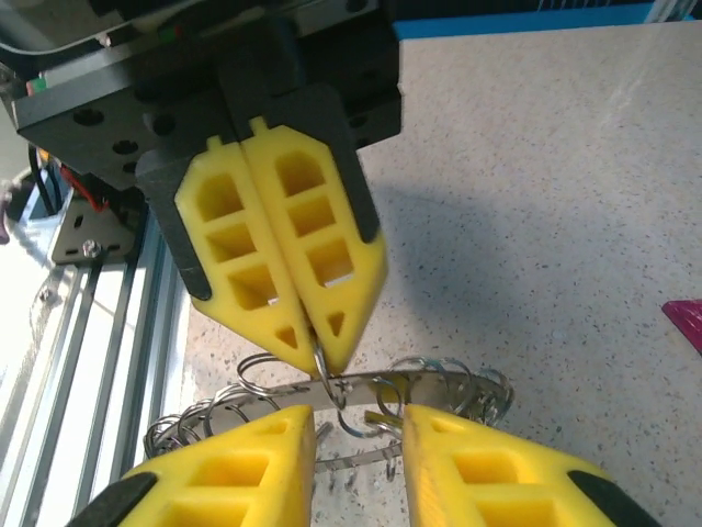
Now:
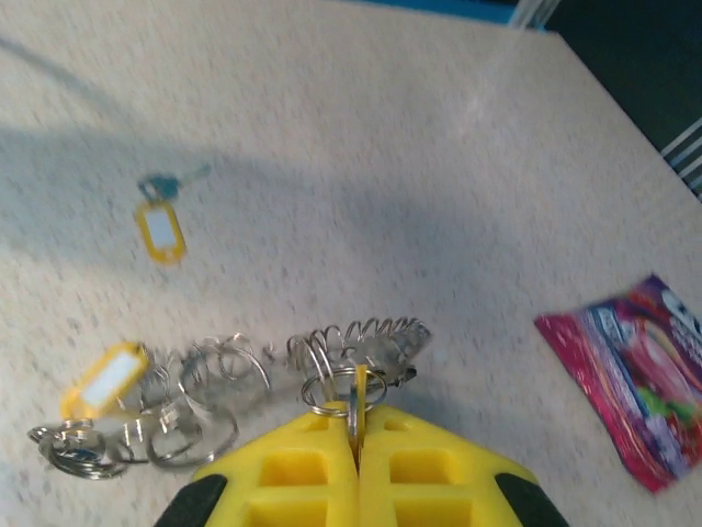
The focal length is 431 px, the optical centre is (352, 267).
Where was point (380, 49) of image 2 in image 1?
[502, 73]
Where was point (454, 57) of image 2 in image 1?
[578, 67]
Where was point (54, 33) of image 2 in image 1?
hidden
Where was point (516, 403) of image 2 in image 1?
[639, 381]
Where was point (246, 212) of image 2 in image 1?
[389, 222]
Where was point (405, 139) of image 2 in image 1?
[526, 151]
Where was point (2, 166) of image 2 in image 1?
hidden
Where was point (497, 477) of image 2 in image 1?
on the gripper
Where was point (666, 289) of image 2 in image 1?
out of view
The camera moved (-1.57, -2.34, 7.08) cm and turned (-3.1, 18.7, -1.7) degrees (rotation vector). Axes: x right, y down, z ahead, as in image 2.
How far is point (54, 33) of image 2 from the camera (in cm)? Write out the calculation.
In image 1: hidden, so can't triangulate
Depth ≈ 35.0 cm
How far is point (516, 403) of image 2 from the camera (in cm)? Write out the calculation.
In image 1: (639, 381)
Lens distortion: small
Without the rotation = (639, 381) rotated by (3.1, -18.7, 1.7) degrees = (463, 348)
Disparity in y = 348 - 403 = -55 px
Pixels from centre = 348 - 267 = 81 px
Depth = (focal length * move down - pixels from centre * move ahead) / disparity = (431 * (-2.34) - 81 * 7.08) / (-55) = (-1008.54 - 573.48) / (-55) = -1582.02 / (-55) = 28.8 cm
